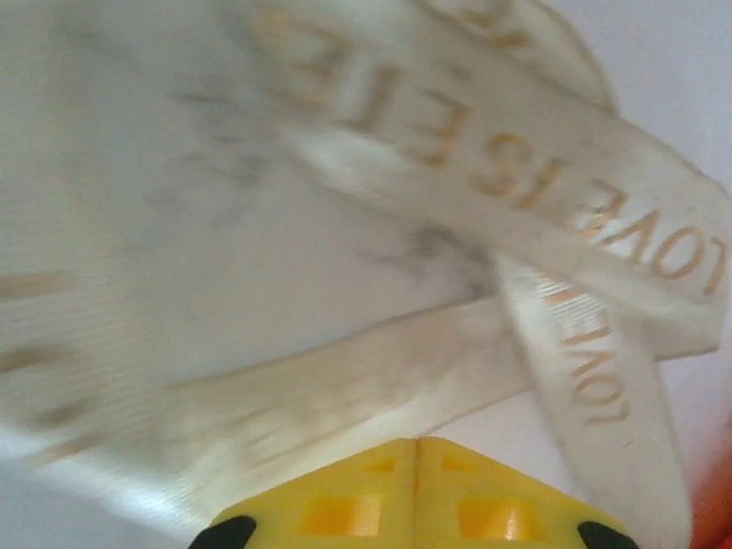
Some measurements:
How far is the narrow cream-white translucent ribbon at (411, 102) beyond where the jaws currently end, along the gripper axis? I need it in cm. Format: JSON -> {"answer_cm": 0.9}
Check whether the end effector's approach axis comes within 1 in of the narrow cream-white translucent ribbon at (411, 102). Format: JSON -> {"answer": false}
